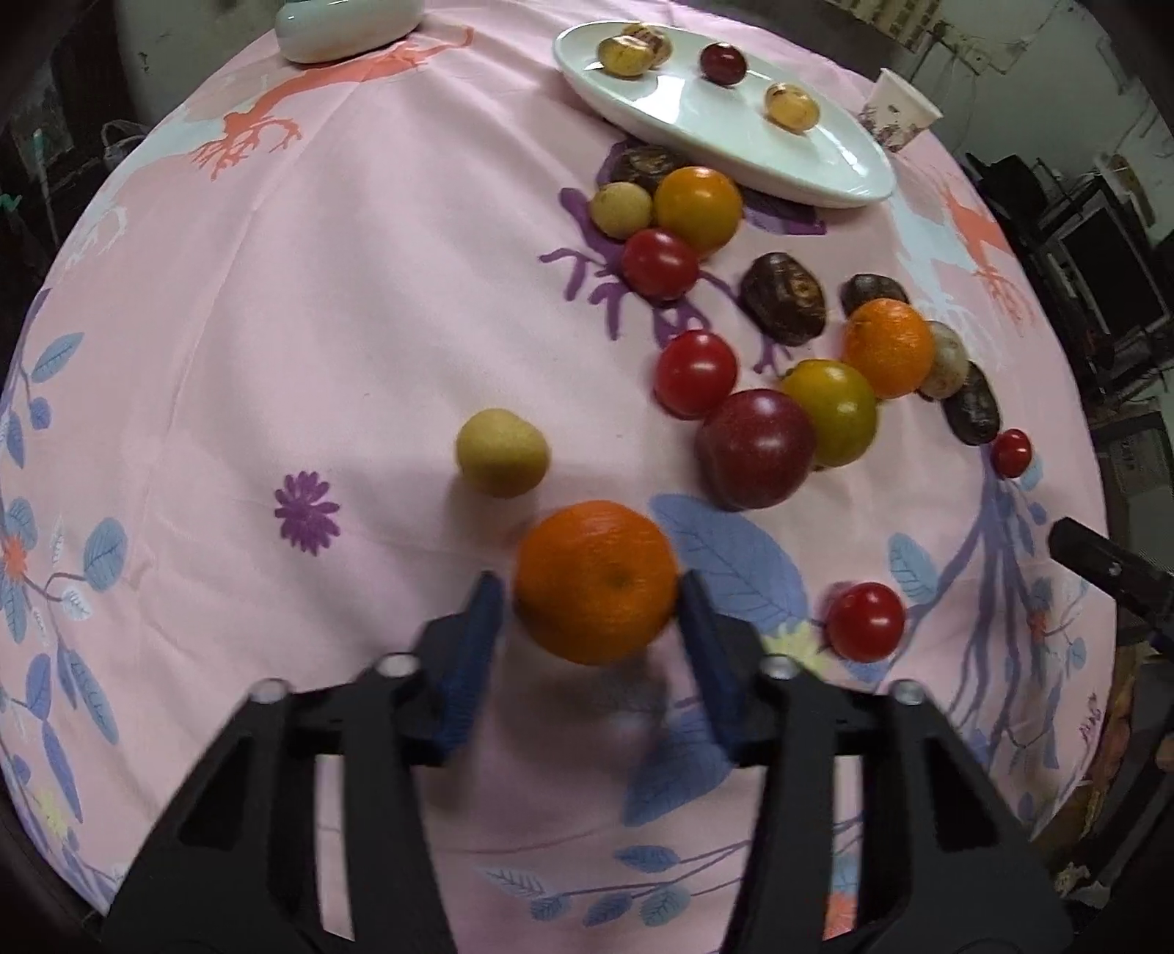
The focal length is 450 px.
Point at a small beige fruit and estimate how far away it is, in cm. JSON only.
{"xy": [501, 453], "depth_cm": 12.7}
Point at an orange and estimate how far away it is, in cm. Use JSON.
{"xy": [596, 581], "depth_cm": 10.4}
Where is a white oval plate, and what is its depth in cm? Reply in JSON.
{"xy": [734, 139], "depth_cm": 23.1}
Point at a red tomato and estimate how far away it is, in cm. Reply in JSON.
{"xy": [866, 623], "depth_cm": 12.9}
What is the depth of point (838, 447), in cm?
14.6
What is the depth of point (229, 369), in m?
0.134
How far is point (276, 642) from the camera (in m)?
0.112
